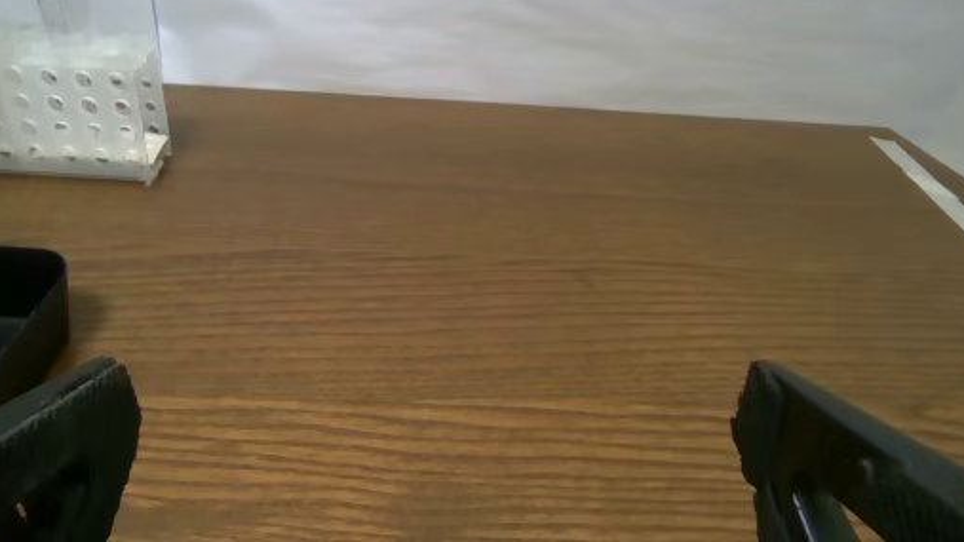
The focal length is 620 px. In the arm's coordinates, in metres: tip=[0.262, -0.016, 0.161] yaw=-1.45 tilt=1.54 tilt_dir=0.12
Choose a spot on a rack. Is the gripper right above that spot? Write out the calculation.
Rack: at (21, 99)
Going straight down, the gripper lands: below the image
Error right in the image ≈ -0.279 m
Error up in the image ≈ 0.319 m
Image right, in the arm's axes = (cos(yaw), sin(yaw)) = (cos(-1.45), sin(-1.45)) = (0.121, -0.993)
Image up, in the arm's axes = (-sin(yaw), cos(yaw)) = (0.993, 0.121)
Move = error right × image right + error up × image up = -0.279 × (0.121, -0.993) + 0.319 × (0.993, 0.121) = (0.283, 0.316) m
New position = tip + move = (0.262, -0.016) + (0.283, 0.316) = (0.545, 0.300) m
Length of the move = √(0.283² + 0.316²) = 0.424 m
Lined up (within 0.02 m)? 0.424 ≥ 0.02, so no
